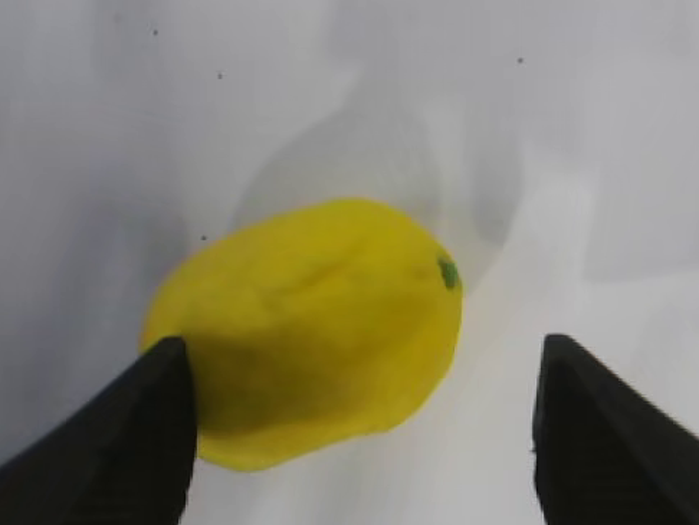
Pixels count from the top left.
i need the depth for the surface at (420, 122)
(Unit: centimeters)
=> 15.6 cm
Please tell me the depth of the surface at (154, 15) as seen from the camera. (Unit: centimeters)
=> 16.9 cm
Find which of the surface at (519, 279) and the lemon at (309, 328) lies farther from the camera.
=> the surface at (519, 279)
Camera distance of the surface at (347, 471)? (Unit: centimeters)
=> 16.7 cm
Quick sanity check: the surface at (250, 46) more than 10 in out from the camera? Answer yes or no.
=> no
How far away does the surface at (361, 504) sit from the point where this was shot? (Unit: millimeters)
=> 167 mm
